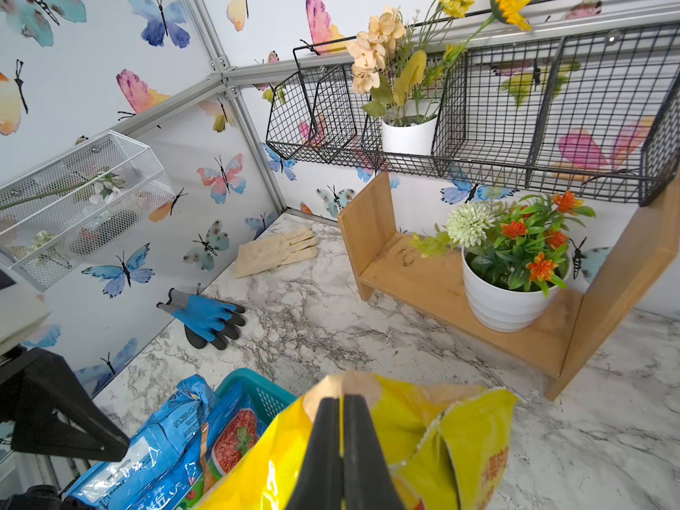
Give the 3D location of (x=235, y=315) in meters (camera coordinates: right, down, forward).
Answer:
(-0.245, 0.132, 0.665)

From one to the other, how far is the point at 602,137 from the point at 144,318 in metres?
0.981

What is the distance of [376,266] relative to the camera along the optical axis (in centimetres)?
58.8

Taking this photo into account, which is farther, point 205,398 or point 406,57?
point 406,57

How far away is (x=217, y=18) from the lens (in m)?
0.650

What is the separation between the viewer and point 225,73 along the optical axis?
0.708 metres

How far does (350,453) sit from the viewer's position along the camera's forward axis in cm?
6.8

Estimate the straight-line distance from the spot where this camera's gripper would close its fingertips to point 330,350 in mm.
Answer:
491

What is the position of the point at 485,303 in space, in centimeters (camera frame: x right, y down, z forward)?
(20.2, 6.3, 40.0)

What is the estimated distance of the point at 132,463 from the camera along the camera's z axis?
318 mm

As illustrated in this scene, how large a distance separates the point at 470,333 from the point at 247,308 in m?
0.493

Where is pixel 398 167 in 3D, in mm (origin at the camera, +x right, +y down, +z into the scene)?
(88, -125, 437)

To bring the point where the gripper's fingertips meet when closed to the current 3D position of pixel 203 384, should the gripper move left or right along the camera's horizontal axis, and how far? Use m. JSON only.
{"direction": "left", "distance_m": 0.182}

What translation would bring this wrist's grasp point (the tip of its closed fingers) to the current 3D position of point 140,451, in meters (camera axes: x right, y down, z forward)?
(-0.230, 0.161, 0.230)

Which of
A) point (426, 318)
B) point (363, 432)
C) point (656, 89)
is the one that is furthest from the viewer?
point (426, 318)

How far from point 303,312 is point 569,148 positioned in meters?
0.547

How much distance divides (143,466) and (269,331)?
0.326m

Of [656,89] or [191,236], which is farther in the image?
[191,236]

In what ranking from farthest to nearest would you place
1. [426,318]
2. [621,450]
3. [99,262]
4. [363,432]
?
[99,262] > [426,318] > [621,450] > [363,432]

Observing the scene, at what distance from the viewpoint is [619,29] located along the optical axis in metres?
0.316

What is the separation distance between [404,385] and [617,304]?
288mm

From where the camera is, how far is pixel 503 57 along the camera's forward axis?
386 mm

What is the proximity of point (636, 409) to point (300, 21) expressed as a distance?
809 mm

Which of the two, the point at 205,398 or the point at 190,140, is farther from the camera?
the point at 190,140

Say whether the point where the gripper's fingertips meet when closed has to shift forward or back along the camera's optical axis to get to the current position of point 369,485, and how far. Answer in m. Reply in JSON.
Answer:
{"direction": "back", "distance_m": 0.036}

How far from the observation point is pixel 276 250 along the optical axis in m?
0.811

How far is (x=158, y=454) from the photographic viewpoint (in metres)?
0.326
